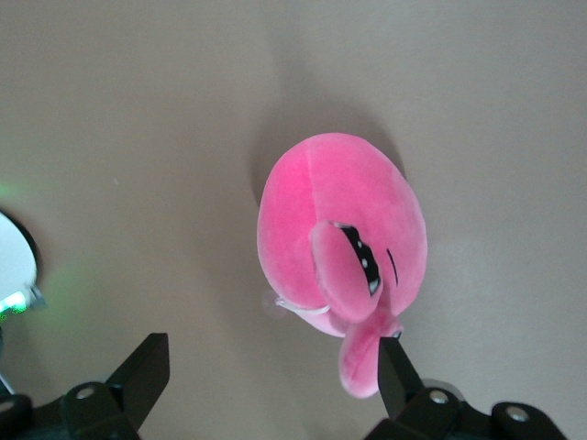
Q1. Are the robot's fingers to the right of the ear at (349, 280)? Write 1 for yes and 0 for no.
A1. 0

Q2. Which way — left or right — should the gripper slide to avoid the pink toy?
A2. Left.

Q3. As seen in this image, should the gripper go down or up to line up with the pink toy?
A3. Up.

